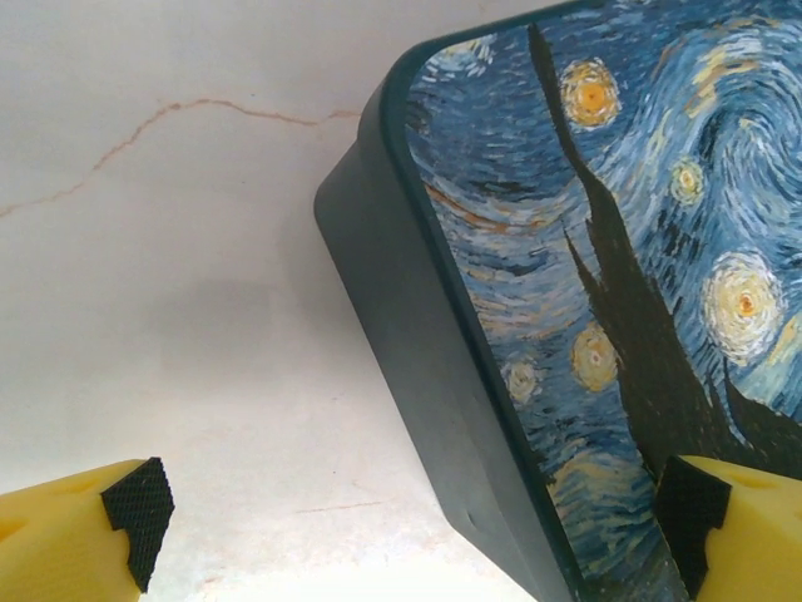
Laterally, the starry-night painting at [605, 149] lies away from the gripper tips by 3.6 cm right.
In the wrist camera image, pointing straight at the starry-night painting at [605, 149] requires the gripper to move up.
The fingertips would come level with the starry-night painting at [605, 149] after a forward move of 2.5 cm.
